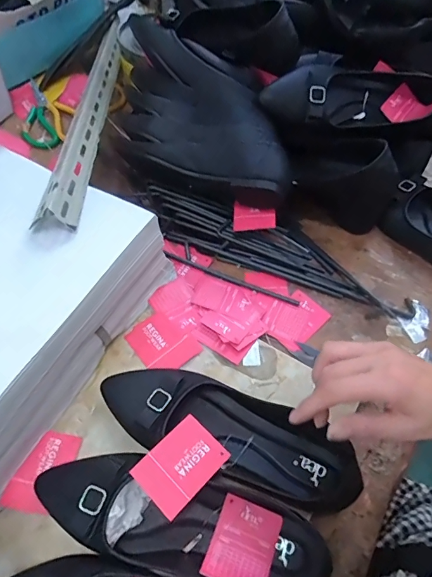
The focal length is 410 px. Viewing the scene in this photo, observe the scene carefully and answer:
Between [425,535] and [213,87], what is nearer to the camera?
[425,535]

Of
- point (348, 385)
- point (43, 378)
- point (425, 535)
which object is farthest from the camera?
point (425, 535)

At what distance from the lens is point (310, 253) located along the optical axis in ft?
1.840

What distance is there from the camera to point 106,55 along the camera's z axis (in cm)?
66.9

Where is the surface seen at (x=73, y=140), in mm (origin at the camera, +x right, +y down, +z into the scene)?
(-177, -184, 504)

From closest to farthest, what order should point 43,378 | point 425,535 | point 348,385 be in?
1. point 348,385
2. point 43,378
3. point 425,535

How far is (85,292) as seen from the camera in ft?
1.362

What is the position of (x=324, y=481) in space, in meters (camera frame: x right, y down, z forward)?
(0.104, 0.184, 0.387)

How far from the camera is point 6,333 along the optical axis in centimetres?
38.4

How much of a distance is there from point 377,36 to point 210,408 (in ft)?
1.724

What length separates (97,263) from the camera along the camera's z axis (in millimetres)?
427

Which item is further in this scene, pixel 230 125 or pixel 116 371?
pixel 230 125

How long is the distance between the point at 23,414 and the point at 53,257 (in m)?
0.157

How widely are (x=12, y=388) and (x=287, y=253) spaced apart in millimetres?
368

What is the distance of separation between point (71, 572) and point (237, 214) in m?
0.423

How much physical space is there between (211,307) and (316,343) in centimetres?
13.5

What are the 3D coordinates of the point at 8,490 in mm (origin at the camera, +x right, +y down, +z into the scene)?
(-202, 196, 394)

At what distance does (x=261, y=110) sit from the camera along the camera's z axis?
0.531 m

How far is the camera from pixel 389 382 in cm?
30.0

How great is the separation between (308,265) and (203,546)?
0.350 meters

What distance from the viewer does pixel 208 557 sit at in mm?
351

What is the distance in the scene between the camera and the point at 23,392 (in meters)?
0.365

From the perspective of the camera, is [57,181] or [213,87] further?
[213,87]
